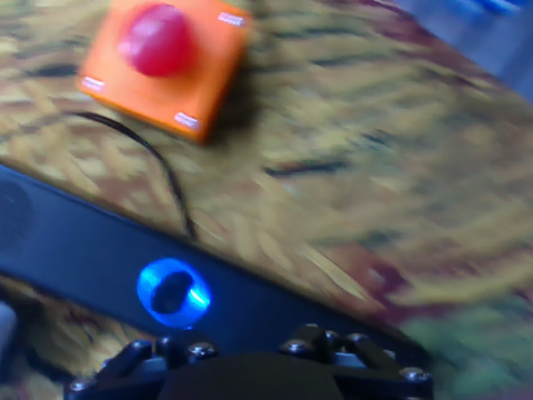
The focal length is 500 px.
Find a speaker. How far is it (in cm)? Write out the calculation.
Position in the image: (97, 259)
Edge pixels: (152, 332), (189, 244)
Span in the image = √((189 - 152)² + (332 - 244)²) = 95 px
Physical span ≈ 5.7 cm
Distance from the camera = focal length × physical span / span in the image = 500 × 5.7 / 95 = 30.0 cm
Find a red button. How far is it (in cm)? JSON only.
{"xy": [157, 46], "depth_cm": 26.4}
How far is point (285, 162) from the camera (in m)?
0.35
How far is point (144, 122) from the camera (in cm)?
35.1
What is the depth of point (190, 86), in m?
0.29
